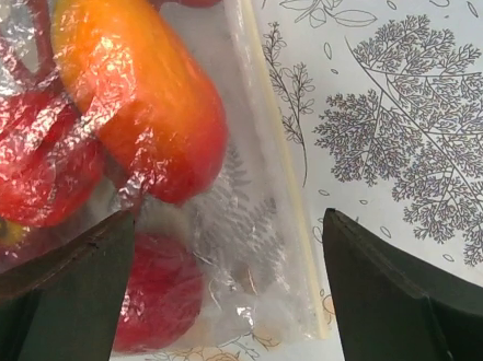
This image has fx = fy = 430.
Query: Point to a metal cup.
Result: I don't see any metal cup in this image.
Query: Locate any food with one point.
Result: 138,83
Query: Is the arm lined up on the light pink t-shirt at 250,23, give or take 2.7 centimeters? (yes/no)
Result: I can't tell, because I don't see any light pink t-shirt.
